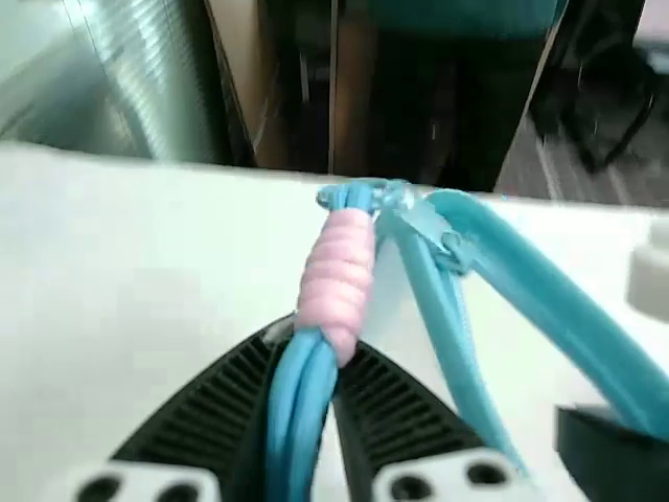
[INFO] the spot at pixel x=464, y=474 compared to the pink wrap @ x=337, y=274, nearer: the spot at pixel x=464, y=474
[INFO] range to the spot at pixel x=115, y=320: 44.9 cm
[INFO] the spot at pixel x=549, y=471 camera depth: 35.2 cm
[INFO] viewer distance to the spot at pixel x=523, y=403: 38.9 cm
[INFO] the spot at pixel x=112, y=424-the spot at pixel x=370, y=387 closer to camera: the spot at pixel x=370, y=387
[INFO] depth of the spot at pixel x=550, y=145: 191.2 cm
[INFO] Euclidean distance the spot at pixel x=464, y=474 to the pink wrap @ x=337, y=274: 5.8 cm
